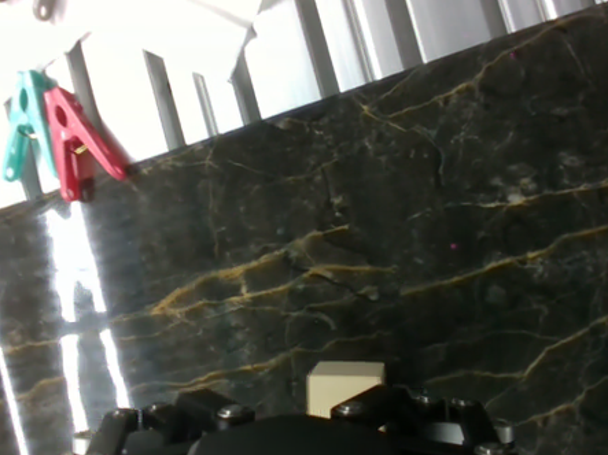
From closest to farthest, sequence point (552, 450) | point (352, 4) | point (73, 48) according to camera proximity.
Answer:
point (552, 450), point (352, 4), point (73, 48)

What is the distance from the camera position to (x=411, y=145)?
28.2 cm

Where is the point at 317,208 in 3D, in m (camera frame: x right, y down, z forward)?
(0.006, -0.009, 0.290)

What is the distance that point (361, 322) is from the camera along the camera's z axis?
28.5 centimetres

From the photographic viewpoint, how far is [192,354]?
29.9cm

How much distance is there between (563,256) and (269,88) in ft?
0.50

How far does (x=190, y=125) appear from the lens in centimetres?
30.3

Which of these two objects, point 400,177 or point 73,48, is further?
point 73,48

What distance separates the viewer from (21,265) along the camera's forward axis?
316mm

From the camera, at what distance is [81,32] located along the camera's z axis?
311 millimetres

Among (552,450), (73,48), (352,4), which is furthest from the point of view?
(73,48)

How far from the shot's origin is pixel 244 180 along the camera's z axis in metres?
0.30

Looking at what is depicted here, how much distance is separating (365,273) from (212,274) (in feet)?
0.24

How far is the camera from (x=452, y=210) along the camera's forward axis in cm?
27.8

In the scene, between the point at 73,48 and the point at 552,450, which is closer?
the point at 552,450

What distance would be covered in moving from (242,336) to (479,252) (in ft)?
0.38

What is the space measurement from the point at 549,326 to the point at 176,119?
0.647 feet

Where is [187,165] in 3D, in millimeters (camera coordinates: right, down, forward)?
(-57, -30, 301)

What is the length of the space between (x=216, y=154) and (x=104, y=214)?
0.211 feet

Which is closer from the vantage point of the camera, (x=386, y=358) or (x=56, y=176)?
(x=386, y=358)

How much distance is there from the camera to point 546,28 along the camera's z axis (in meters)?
0.27

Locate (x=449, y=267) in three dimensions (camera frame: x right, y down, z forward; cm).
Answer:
(6.5, 1.8, 27.8)

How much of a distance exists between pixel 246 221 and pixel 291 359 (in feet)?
0.23
